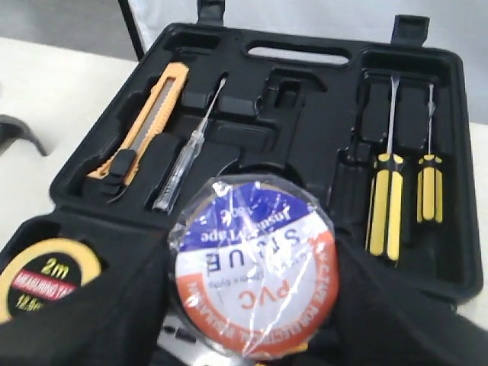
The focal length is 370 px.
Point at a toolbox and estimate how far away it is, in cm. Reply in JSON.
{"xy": [306, 122], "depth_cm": 29.9}
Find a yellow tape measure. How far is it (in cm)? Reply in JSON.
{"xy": [53, 267], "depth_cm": 22.1}
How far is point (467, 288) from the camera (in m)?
0.210
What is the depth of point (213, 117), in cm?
31.9
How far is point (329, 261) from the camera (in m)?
0.104
